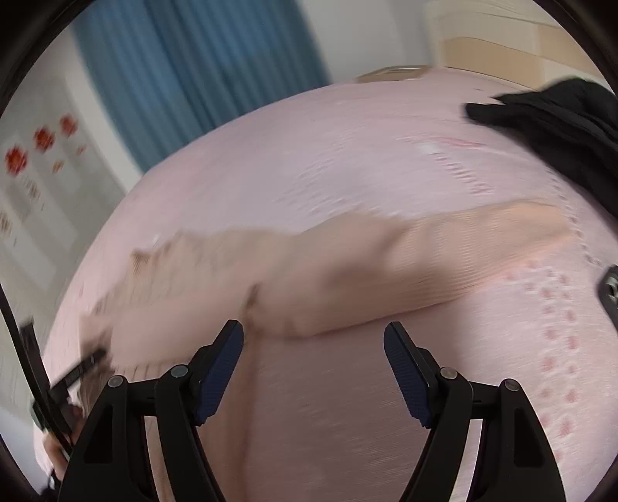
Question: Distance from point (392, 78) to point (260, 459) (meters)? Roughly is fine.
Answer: 1.39

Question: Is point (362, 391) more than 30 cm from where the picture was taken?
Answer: No.

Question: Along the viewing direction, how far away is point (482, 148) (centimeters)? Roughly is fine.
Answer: 30

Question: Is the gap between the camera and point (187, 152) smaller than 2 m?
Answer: Yes.

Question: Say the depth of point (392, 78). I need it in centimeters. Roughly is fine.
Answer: 89

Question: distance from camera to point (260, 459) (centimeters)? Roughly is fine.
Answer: 12

